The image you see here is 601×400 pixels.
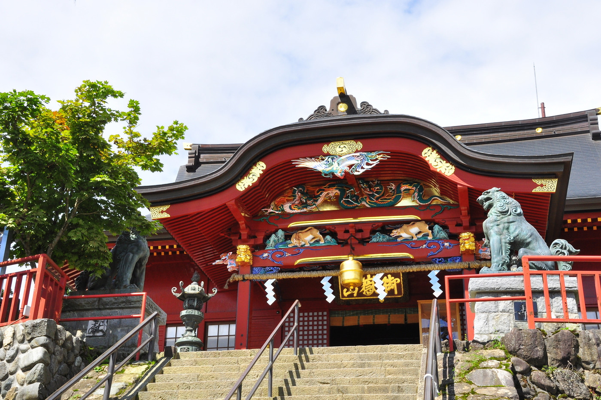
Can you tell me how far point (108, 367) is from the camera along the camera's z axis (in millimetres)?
8242

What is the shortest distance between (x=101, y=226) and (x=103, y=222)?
109mm

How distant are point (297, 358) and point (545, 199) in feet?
18.7

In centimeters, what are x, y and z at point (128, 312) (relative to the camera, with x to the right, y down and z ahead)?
(-276, 181, 1051)

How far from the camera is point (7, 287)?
9.28m

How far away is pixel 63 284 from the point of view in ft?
33.3

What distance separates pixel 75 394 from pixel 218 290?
7.26 m

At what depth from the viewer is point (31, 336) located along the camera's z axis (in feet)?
28.1

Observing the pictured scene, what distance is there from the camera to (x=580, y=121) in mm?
17453

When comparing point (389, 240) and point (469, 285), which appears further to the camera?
point (389, 240)

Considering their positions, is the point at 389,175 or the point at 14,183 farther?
the point at 389,175

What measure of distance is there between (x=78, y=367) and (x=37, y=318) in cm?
92

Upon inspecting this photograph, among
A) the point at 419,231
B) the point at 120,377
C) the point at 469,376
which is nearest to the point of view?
the point at 469,376

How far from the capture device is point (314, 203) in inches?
542

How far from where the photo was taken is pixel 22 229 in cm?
989

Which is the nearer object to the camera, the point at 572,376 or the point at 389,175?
the point at 572,376

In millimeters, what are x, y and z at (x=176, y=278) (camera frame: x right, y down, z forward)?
(-3025, 1913, 15992)

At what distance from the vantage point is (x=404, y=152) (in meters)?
12.8

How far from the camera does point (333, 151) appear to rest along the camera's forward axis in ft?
42.5

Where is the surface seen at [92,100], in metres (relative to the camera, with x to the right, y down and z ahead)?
(-3.34, -1.60, 10.54)

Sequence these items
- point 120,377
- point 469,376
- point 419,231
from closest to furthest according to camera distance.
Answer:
point 469,376 < point 120,377 < point 419,231

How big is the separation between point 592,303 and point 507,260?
463cm

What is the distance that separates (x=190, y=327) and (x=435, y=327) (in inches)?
174
